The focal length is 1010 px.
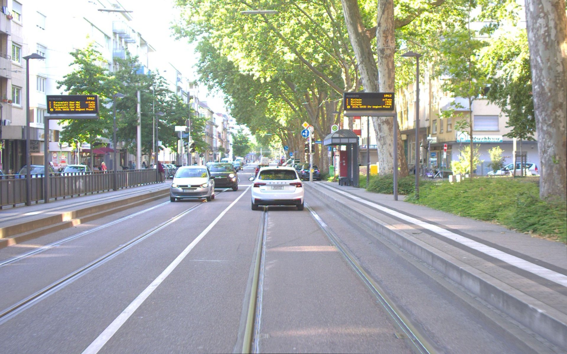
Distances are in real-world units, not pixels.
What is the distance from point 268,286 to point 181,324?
338 cm

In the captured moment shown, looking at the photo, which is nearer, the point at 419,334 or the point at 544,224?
the point at 419,334

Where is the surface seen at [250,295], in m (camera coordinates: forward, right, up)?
(11.78, -0.36, -1.41)

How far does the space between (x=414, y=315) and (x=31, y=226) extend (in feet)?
39.0

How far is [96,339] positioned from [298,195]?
23230 mm

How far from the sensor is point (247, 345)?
334 inches

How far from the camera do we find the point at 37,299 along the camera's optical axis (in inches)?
457

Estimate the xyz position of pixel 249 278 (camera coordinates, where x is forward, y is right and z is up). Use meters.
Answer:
(13.56, -0.44, -1.39)

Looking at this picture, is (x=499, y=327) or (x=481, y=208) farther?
(x=481, y=208)

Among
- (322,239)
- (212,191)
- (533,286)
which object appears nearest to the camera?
(533,286)

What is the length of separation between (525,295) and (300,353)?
2317 millimetres

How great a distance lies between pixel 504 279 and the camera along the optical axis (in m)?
10.3

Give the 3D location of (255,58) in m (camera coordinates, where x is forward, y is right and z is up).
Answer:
(70.91, -1.86, 8.02)

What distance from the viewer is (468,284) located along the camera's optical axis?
11246mm

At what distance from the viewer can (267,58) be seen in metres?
68.3

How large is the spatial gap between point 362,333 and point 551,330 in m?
1.89

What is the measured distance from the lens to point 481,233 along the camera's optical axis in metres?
17.1

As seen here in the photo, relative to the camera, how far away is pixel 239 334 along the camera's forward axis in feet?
29.9

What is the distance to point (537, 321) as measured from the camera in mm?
8243

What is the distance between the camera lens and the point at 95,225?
2501 centimetres

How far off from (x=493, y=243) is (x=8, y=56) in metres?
49.7

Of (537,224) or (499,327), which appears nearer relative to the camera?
(499,327)

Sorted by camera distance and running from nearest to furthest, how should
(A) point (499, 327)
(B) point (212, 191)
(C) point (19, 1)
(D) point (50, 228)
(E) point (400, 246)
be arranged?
(A) point (499, 327)
(E) point (400, 246)
(D) point (50, 228)
(B) point (212, 191)
(C) point (19, 1)
